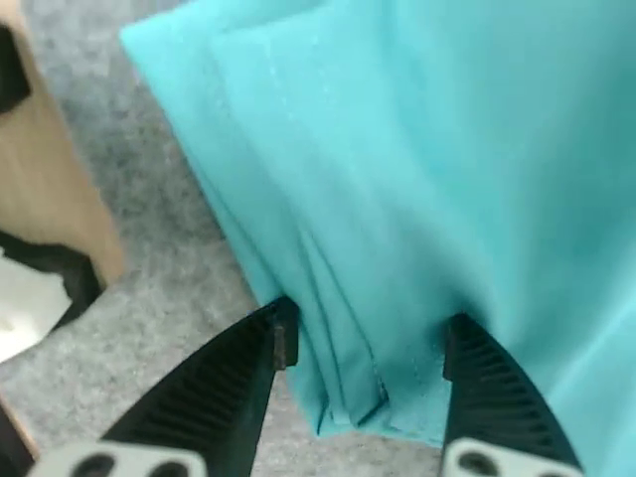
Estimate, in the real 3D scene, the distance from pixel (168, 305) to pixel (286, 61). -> 7.3 cm
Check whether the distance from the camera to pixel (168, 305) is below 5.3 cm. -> No
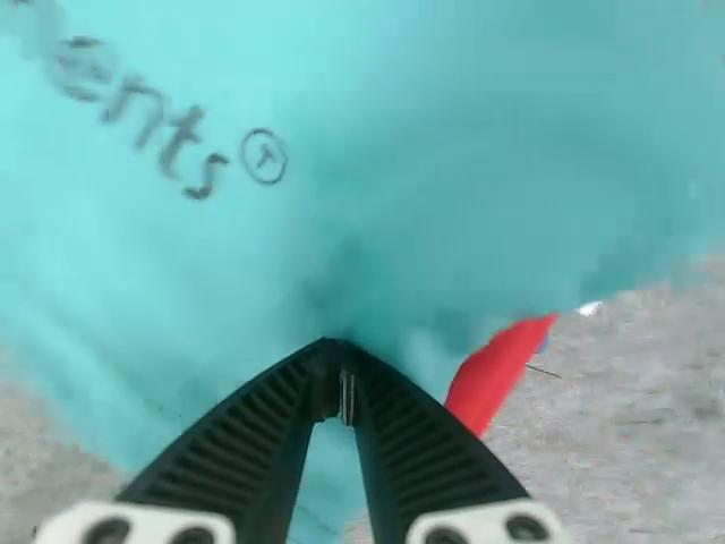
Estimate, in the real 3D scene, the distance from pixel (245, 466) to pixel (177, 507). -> 1.3 cm
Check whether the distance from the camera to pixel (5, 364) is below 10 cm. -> No
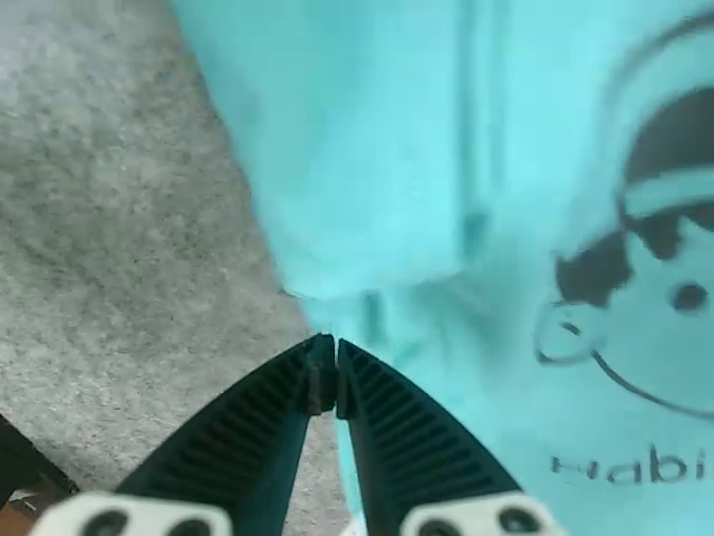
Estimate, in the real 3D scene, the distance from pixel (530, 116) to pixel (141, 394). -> 17.6 cm
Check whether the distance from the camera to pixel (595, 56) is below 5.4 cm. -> No
